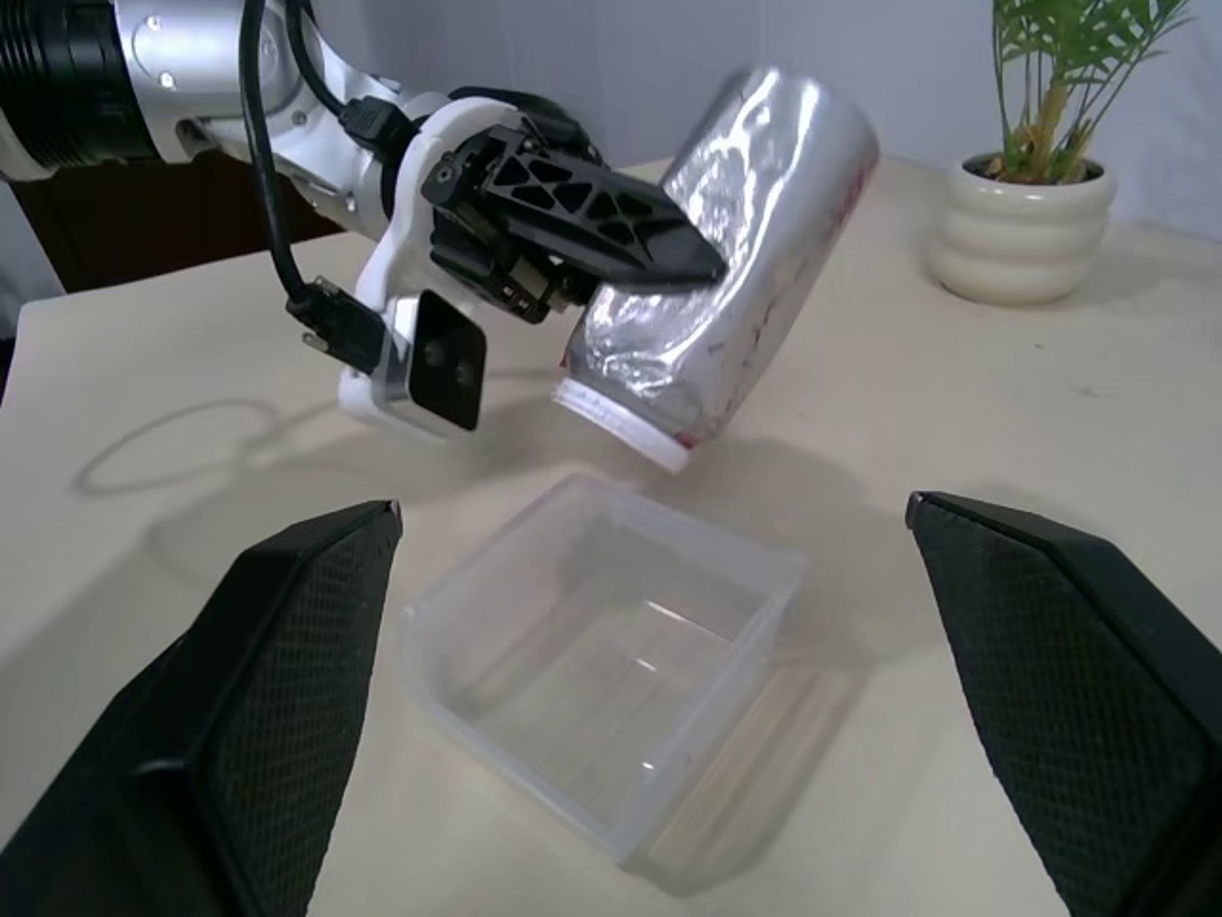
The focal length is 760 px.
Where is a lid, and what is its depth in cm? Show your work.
Location: (587, 402)
Endpoints: (560, 386), (685, 462)
Span in pixels = sqrt((685 - 560)^2 + (462 - 386)^2) = 146 px
Physical span ≈ 4.4 cm
Depth = focal length * physical span / span in pixels = 760 * 4.4 / 146 = 22.9 cm
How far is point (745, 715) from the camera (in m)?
0.264
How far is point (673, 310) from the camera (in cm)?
21.7
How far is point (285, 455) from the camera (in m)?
0.401
